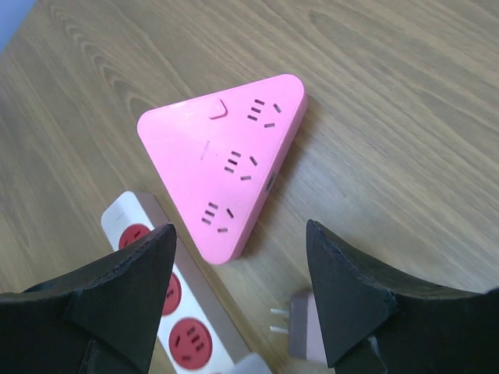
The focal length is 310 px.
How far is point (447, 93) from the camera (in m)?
0.209
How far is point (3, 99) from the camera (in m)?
0.419
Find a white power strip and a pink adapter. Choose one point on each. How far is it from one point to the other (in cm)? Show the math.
White power strip: pixel (214, 351), depth: about 21.9 cm
Pink adapter: pixel (217, 147), depth: about 23.0 cm
Gap in the image plane: about 14.7 cm
Depth gap = 23.0 - 21.9 = 1.1 cm
Total distance = sqrt(gap in the image plane^2 + depth gap^2) = sqrt(14.7^2 + 1.1^2) = 14.7 cm
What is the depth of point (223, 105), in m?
0.230
